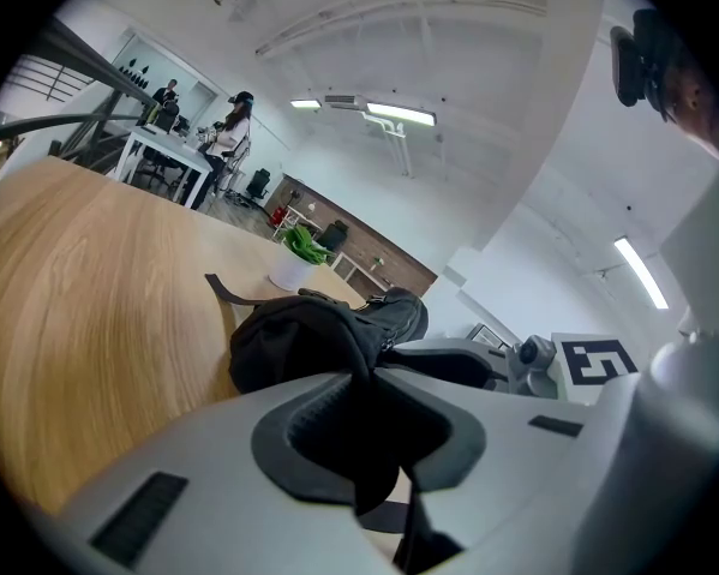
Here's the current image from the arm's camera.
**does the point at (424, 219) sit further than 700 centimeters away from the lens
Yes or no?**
No

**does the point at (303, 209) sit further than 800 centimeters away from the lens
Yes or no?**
No

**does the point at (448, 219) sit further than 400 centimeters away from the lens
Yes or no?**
No

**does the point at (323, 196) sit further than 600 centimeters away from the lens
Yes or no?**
No

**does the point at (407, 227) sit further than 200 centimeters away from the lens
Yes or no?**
Yes

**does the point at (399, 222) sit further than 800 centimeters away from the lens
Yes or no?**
No

